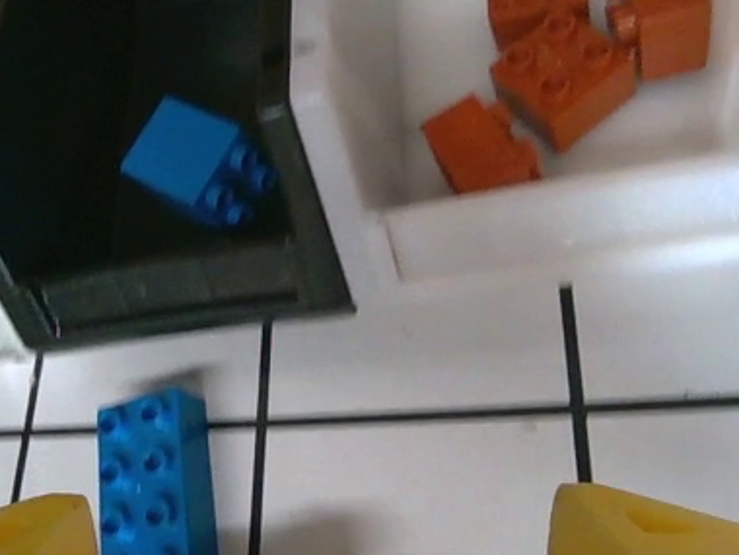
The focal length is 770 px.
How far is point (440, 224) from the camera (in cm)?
20.7
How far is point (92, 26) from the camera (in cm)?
31.5
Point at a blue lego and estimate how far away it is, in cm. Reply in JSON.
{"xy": [156, 493], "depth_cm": 23.8}
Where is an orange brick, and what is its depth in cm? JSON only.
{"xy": [563, 74], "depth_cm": 23.1}
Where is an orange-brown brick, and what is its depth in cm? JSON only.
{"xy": [658, 10], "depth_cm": 21.7}
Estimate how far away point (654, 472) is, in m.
0.204
